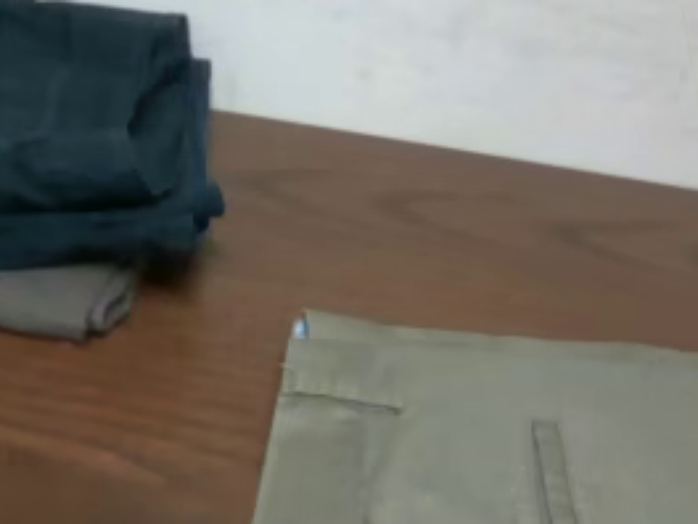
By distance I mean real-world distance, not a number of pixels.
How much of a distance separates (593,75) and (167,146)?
0.297m

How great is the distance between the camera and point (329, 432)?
351mm

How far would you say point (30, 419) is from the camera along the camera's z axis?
0.333 m

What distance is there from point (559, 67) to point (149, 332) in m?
0.333

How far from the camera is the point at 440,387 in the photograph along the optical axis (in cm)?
38.3

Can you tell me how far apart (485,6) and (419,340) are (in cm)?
25.1

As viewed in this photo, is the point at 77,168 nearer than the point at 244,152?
Yes

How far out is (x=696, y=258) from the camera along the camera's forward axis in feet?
1.759

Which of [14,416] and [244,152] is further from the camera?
[244,152]

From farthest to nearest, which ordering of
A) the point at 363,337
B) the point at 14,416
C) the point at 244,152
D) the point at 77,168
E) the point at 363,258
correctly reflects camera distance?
the point at 244,152 → the point at 363,258 → the point at 363,337 → the point at 77,168 → the point at 14,416

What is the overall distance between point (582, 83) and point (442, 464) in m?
0.329

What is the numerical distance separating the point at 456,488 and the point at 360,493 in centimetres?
3.8

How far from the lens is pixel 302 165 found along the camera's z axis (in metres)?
0.560

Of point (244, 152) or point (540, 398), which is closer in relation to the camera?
point (540, 398)

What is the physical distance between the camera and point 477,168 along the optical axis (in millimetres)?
599

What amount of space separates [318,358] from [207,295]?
70 mm

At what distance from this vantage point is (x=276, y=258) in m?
0.458

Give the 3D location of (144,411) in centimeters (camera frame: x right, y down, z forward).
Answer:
(-8.3, 6.0, 34.6)

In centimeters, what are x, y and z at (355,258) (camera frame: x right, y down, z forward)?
(0.3, -0.2, 47.1)

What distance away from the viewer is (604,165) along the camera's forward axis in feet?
1.986

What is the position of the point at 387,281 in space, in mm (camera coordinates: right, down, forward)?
(20, 11, 458)

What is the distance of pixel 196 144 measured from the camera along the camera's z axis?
460 mm

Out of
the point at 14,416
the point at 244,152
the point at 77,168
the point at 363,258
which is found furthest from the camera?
the point at 244,152
